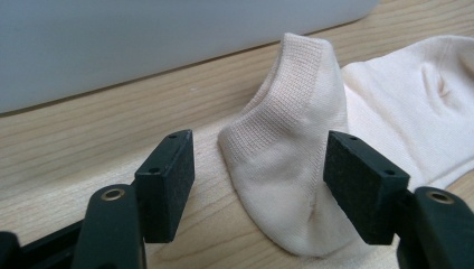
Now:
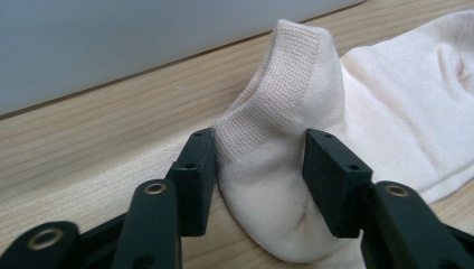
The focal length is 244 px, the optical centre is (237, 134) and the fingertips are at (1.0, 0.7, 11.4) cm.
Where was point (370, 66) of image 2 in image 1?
[365, 80]
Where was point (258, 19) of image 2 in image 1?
[265, 30]
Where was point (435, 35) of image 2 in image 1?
[420, 55]
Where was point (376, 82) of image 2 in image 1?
[370, 94]
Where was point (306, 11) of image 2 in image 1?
[308, 25]
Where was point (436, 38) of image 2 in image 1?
[421, 58]
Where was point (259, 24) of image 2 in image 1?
[267, 34]
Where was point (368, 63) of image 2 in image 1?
[363, 77]
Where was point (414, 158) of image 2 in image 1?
[404, 163]
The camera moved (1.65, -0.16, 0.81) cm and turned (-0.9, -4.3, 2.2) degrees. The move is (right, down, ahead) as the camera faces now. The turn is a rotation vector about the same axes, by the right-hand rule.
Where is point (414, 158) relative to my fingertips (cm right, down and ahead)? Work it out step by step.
Same point in image 1: (404, 163)
Lens distortion: small
Without the rotation = (404, 163) rotated by (0.9, 4.3, -2.2) degrees = (433, 154)
Parallax in x = 433 - 414 = 19 px
Pixels from centre = 433 - 237 = 196 px
Depth = (focal length * move right - pixels from centre * move ahead) / parallax = (244 * 1.65 - 196 * 0.81) / 19 = (402.6 - 158.76) / 19 = 243.84 / 19 = 12.8 cm
Right of the camera = (x - centre x) * depth / focal length = (414 - 237) * 12.8 / 244 = 9.3 cm
Down from the camera = (y - centre y) * depth / focal length = (158 - 134) * 12.8 / 244 = 1.3 cm
From the fingertips = (right, down, depth) - fingertips = (9.3, 1.3, 12.8) - (1.0, 0.7, 11.4) = (8.3, 0.6, 1.4) cm
Between the fingers? no
